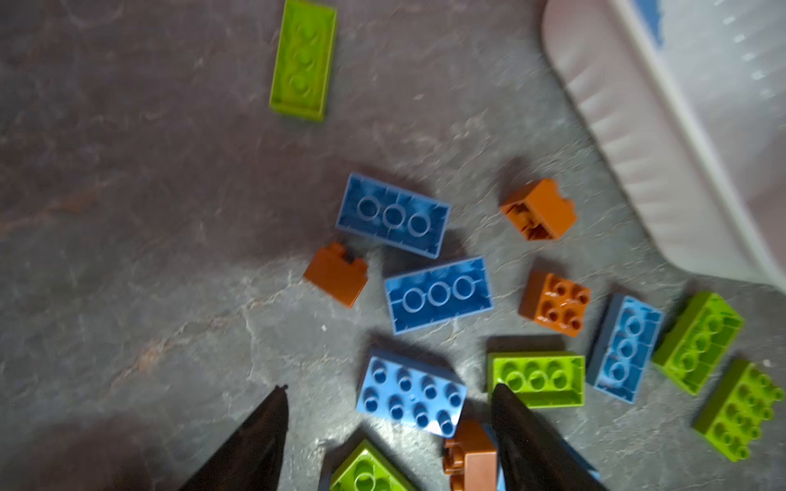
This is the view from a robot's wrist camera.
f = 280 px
To reach the small green brick at pixel x=544, y=377, does the blue brick at pixel x=383, y=212 need to go left or right, judging by the image?
right
Which way, up or down in the image, would the small green brick at pixel x=544, y=377 have to slide to end up at the blue brick at pixel x=383, y=212?
up
If we drive the gripper forward 0.2 meters, do the fingertips stop short of the point where they'd be even with the blue brick at pixel x=383, y=212? Write 1 for yes and 0 for no.
0
